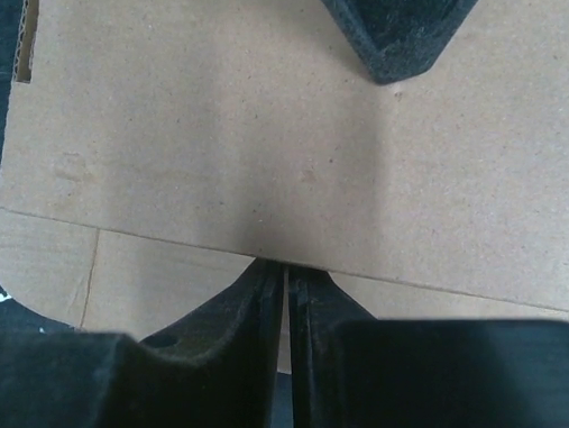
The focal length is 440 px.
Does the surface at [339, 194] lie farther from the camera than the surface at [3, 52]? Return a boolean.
False

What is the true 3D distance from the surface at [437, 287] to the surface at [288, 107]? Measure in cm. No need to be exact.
5

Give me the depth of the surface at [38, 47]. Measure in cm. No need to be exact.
10

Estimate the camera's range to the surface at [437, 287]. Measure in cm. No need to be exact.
10

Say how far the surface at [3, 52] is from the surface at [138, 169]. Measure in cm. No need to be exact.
10

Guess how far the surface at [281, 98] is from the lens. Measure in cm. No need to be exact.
10

